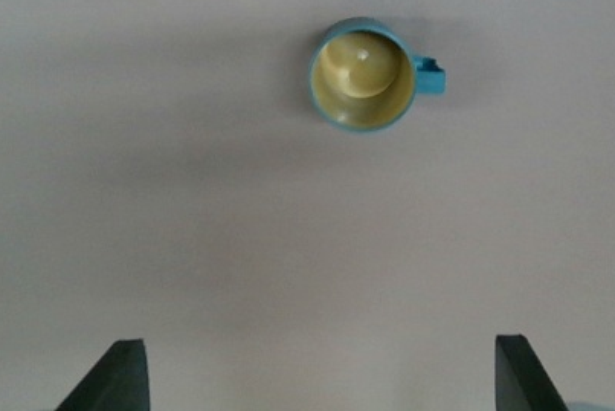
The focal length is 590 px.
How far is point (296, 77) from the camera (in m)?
0.538
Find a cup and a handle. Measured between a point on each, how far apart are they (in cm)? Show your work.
Cup: at (368, 77), depth ≈ 53.2 cm
Handle: at (429, 75), depth ≈ 49.4 cm
Difference in the image plane ≈ 5.0 cm
Depth difference = 53.2 - 49.4 = 3.8 cm
Straight-line distance = sqrt(difference in the image plane^2 + depth difference^2) = sqrt(5.0^2 + 3.8^2) = 6.3 cm
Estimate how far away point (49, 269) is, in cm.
59.9
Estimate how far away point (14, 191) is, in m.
0.573
